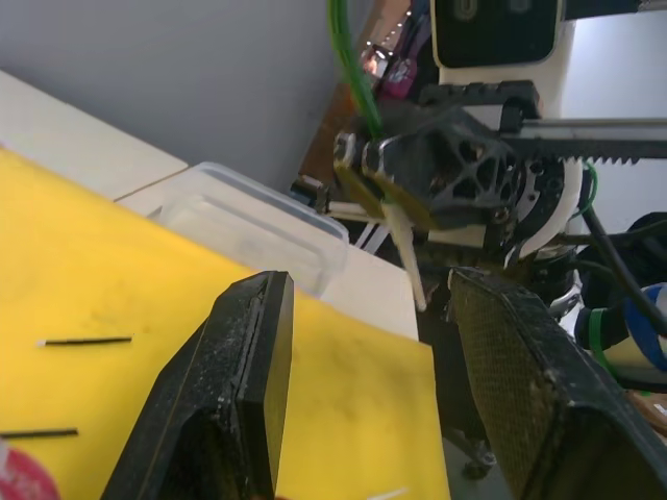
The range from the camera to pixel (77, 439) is 21.4 centimetres.
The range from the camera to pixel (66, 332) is 26.6 centimetres.
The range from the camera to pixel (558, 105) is 13.4 centimetres.
